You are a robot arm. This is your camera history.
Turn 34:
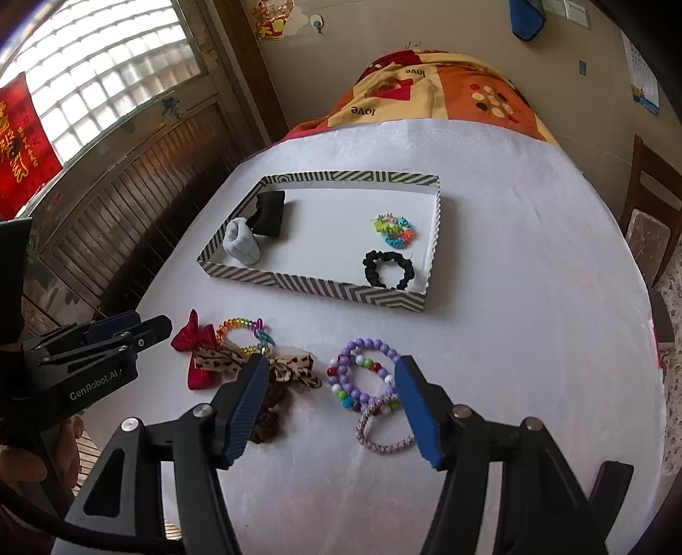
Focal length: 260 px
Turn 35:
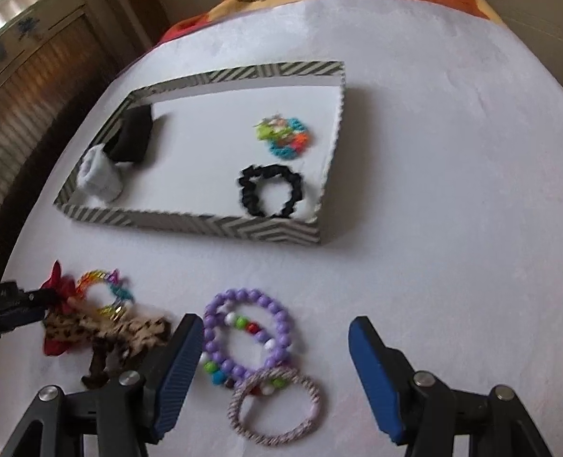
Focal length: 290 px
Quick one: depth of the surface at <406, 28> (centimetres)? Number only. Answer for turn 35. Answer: 31.8
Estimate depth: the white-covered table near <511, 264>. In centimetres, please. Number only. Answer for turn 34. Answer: 27.5
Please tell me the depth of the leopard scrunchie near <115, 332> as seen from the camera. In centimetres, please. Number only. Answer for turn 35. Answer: 19.8
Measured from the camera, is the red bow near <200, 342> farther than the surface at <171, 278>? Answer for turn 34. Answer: No.
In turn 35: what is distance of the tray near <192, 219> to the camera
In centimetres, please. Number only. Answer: 22.8
